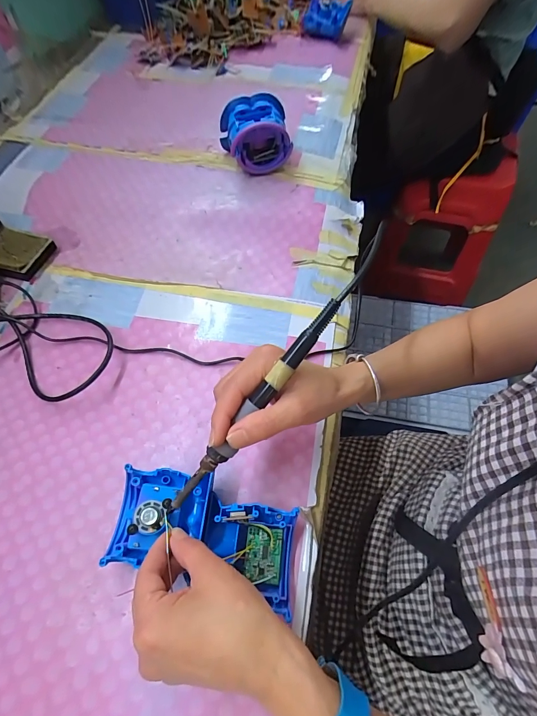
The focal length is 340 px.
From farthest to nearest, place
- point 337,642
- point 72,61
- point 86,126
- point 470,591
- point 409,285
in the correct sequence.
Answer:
1. point 409,285
2. point 72,61
3. point 86,126
4. point 337,642
5. point 470,591

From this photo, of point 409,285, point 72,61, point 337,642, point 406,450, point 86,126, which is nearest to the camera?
point 337,642

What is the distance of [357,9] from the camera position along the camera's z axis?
83.7 centimetres

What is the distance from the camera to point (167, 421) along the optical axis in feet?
1.150

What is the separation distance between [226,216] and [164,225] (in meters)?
0.090

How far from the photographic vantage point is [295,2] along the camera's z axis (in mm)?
856

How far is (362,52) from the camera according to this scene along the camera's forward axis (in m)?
0.786

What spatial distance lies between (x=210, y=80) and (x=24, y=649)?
0.918 meters

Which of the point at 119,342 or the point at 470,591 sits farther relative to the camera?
the point at 119,342

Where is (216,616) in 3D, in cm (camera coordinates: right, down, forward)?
(-3.1, 15.4, 17.9)

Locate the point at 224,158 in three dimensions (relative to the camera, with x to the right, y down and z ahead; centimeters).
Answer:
(-6.7, -29.6, 56.3)

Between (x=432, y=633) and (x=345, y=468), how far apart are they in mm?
224

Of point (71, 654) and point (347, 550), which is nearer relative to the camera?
point (71, 654)

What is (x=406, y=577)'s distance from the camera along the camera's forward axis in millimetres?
350

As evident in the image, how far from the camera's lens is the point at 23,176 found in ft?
1.837

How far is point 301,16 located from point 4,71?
0.603 m

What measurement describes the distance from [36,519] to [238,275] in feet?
1.160

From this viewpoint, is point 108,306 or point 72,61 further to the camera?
point 72,61

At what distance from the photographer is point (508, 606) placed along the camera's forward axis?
17.4 cm

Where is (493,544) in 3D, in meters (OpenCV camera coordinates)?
(0.148, 0.124, 0.202)

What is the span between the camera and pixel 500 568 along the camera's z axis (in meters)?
0.188

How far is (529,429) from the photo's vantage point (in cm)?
20.5

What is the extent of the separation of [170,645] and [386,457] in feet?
1.293
